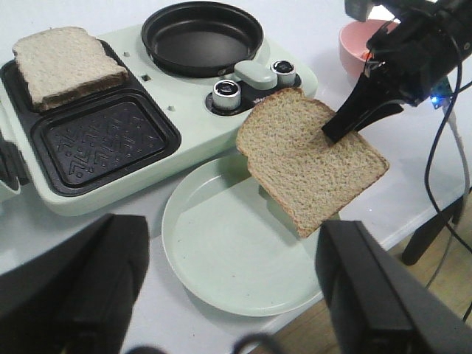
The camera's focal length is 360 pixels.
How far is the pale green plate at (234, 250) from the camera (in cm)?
36.4
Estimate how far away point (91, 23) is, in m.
0.648
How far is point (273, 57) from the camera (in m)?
0.500
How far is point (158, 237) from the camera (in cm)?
37.9
